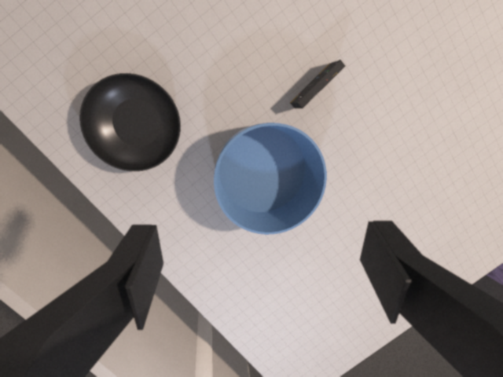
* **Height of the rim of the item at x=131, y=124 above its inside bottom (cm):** 3.6 cm
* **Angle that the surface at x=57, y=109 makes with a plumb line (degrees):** 90 degrees
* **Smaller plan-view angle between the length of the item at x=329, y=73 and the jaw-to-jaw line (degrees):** 44 degrees
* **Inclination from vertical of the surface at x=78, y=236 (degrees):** 0 degrees
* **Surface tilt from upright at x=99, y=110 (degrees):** 55 degrees
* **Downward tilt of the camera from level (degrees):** 73 degrees
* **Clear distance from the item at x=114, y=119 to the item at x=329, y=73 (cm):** 17.6 cm
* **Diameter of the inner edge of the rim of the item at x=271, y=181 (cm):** 16.1 cm
